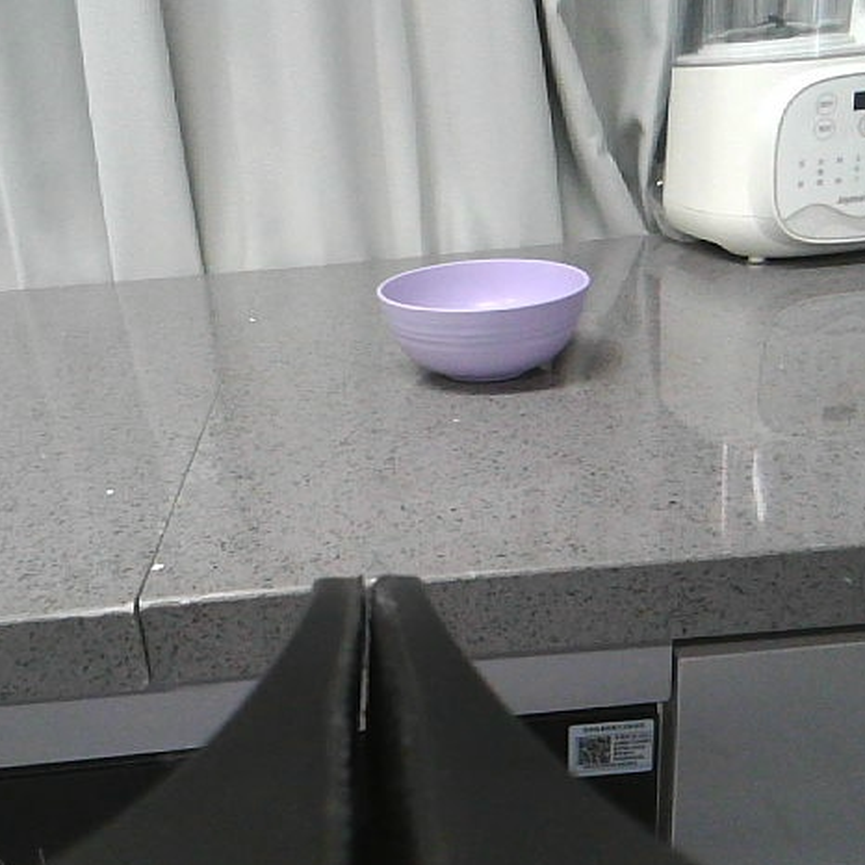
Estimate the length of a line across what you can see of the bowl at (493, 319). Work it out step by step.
True size: about 11.7 cm
Edge pixels: (388, 326), (579, 315)
Size in pixels = sqrt((579 - 388)^2 + (326 - 315)^2) = 191 px
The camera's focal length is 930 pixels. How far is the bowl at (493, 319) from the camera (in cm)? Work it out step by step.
Distance from the camera = focal length * true size / size in pixels = 930 * 11.7 / 191 = 57.0 cm
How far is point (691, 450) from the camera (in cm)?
47.6
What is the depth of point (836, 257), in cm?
82.4
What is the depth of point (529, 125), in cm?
94.7
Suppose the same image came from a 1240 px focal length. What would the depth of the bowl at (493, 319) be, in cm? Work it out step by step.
Distance from the camera = focal length * true size / size in pixels = 1240 * 11.7 / 191 = 76.0 cm
